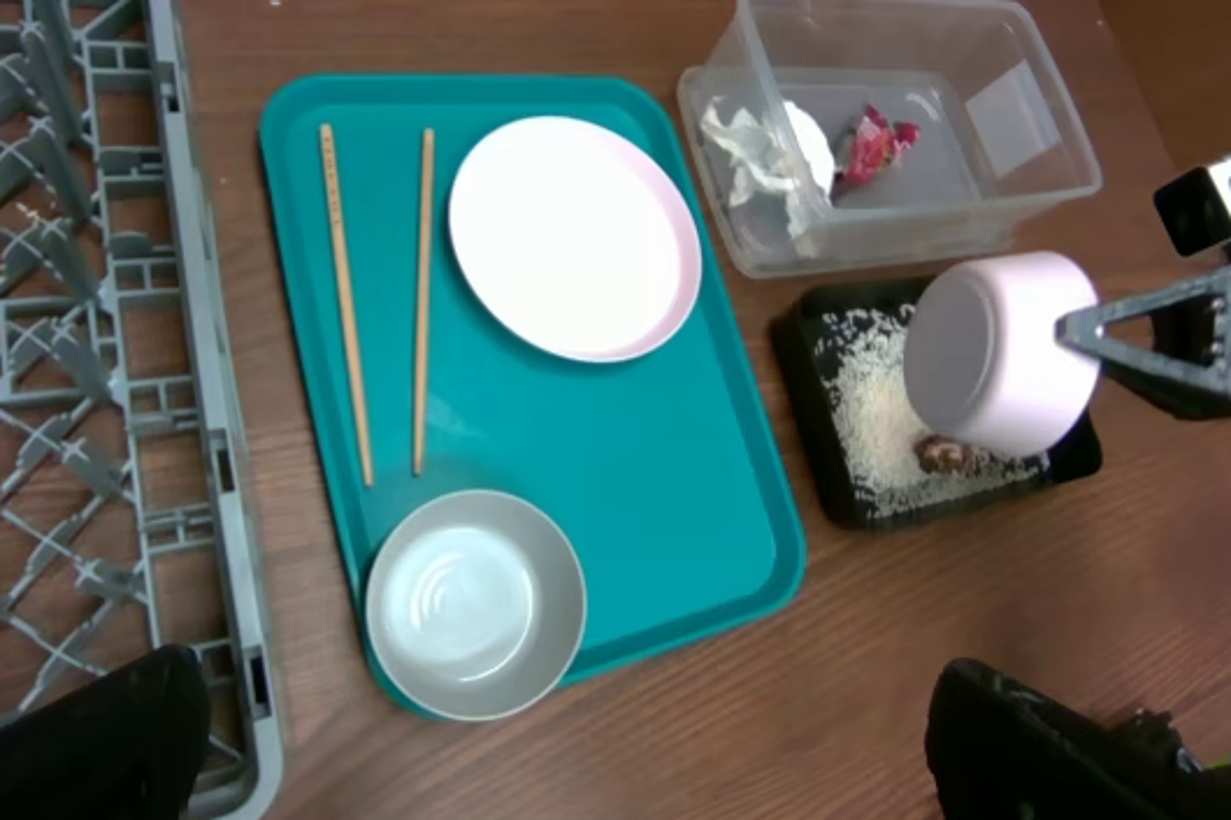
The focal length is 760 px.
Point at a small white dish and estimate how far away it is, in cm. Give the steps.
Position in the image: (572, 217)
Edge pixels: (479, 143), (671, 335)
Span in the image = sqrt((671 - 479)^2 + (335 - 143)^2) = 272 px
Physical span: about 18.5 cm
Depth = focal length * physical span / span in the image = 760 * 18.5 / 272 = 51.7 cm
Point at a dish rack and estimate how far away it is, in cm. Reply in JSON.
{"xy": [45, 547], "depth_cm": 35.6}
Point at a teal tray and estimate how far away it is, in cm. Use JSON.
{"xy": [628, 444], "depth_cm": 51.3}
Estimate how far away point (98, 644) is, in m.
0.369
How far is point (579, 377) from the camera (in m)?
0.514
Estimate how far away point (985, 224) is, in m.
0.618
